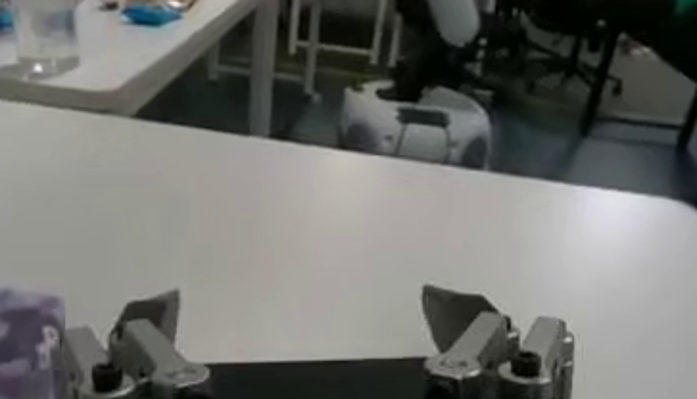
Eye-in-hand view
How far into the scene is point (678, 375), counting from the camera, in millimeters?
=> 397 millimeters.
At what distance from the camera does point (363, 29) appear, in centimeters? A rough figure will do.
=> 439 centimeters.
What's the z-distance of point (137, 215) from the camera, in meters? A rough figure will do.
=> 0.48 meters.
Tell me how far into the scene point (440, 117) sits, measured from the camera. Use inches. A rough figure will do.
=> 91 inches.
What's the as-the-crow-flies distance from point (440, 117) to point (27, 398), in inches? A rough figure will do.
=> 83 inches.
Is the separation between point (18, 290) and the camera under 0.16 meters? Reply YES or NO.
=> NO.
